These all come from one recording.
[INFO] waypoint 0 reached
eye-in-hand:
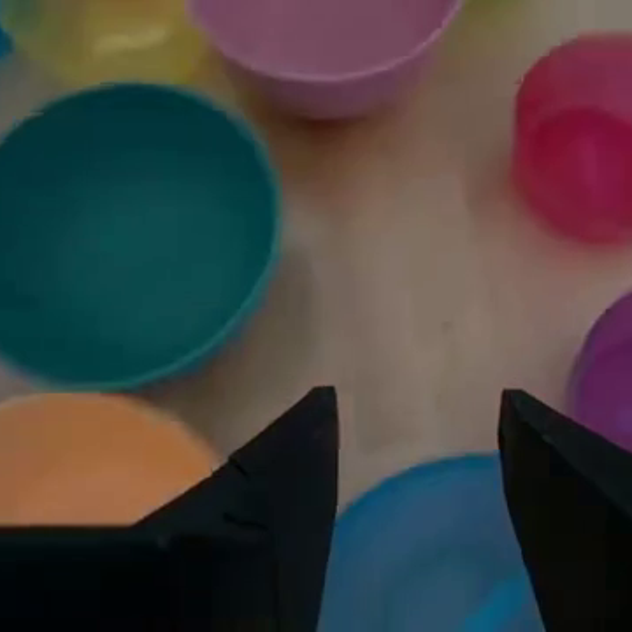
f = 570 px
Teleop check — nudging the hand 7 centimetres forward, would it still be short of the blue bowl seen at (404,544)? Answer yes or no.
Yes.

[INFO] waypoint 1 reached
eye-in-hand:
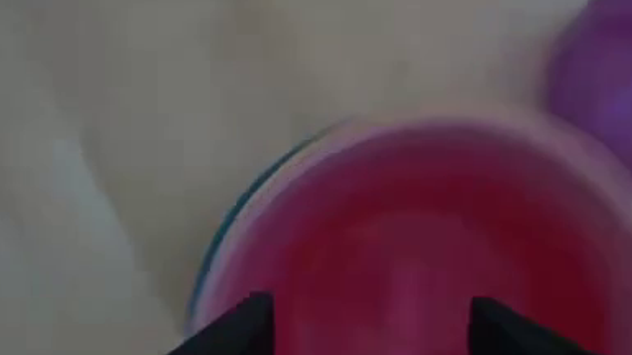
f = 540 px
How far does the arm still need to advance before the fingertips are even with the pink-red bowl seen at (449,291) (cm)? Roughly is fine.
9 centimetres.

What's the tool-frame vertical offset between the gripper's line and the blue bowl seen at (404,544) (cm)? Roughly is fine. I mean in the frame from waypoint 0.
14 centimetres down.

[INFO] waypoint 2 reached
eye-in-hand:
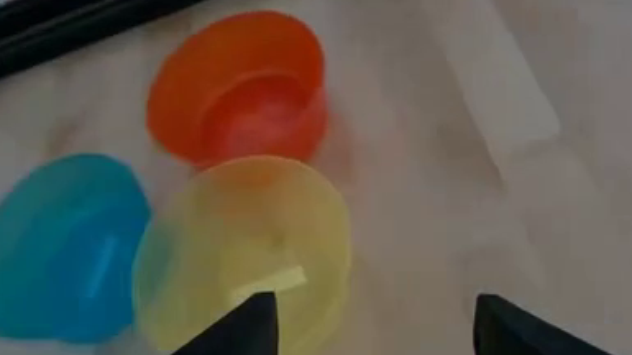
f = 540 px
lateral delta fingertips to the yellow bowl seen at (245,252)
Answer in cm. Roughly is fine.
5 centimetres to the left.

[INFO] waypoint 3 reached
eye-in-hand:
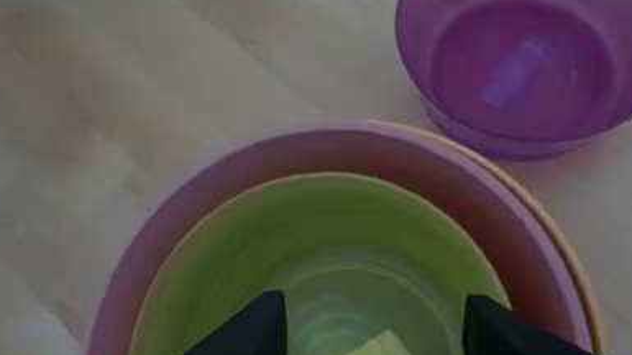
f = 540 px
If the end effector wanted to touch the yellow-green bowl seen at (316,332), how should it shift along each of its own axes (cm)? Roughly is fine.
1 centimetre to the left, 4 centimetres down, 7 centimetres forward.

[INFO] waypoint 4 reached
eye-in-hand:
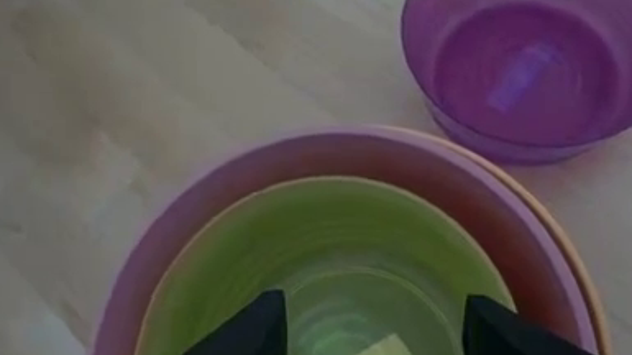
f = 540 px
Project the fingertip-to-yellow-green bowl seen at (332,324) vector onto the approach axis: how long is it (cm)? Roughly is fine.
7 centimetres.

